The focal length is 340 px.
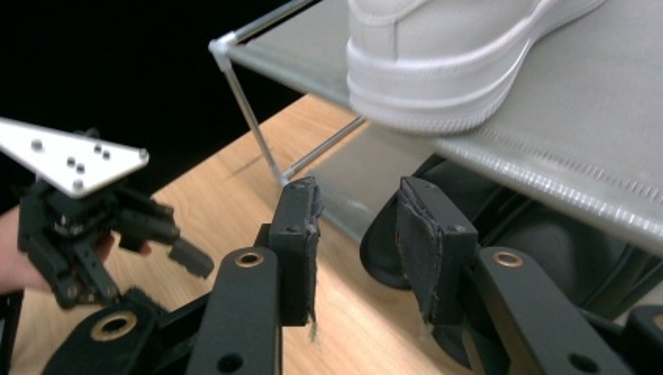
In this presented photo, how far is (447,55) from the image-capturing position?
0.14 m

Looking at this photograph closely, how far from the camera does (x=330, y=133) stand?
518 mm

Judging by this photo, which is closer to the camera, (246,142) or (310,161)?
(310,161)

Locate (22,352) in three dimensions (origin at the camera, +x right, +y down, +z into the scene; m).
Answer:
(-0.345, 0.186, 0.380)

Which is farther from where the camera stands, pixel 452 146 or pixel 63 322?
pixel 63 322

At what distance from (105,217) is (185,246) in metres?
0.06

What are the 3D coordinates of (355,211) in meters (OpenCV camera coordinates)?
(0.029, 0.029, 0.399)

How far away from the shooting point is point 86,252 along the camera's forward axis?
0.801ft

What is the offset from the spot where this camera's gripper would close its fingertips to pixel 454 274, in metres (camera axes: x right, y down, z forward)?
(0.019, 0.013, -0.036)

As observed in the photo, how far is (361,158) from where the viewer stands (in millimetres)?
460

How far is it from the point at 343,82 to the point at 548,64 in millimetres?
125

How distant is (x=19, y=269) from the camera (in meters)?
0.25

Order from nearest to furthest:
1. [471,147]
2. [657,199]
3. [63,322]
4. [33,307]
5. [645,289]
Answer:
[657,199] → [471,147] → [645,289] → [63,322] → [33,307]

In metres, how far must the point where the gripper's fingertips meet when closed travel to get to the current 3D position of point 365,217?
0.28

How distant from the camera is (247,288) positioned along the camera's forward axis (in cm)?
6.3

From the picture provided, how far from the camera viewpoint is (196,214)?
0.47 m

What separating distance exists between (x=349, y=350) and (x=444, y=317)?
0.820ft

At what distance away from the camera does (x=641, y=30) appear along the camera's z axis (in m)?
0.20

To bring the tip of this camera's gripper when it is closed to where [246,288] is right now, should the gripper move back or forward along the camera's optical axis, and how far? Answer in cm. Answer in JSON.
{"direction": "back", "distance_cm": 5.0}

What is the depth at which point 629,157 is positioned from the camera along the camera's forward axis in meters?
0.14

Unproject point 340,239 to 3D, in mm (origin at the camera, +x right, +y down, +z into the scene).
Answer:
(11, 59, 383)

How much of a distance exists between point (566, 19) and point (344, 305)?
287mm

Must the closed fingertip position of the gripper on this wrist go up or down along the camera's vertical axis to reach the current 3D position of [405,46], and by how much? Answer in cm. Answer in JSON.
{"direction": "up", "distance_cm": 6.6}

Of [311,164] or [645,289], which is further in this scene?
[311,164]

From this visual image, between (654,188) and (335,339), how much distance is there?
0.26m

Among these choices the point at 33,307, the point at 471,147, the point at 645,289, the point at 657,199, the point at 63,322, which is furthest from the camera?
the point at 33,307
